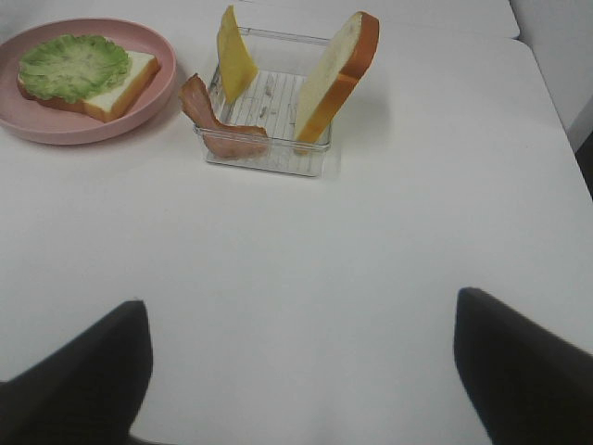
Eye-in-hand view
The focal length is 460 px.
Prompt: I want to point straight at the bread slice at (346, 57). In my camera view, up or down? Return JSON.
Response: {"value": "up"}

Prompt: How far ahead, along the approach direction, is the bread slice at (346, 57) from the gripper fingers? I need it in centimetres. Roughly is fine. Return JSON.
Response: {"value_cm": 34}

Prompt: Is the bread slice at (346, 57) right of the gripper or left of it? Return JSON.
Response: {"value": "right"}

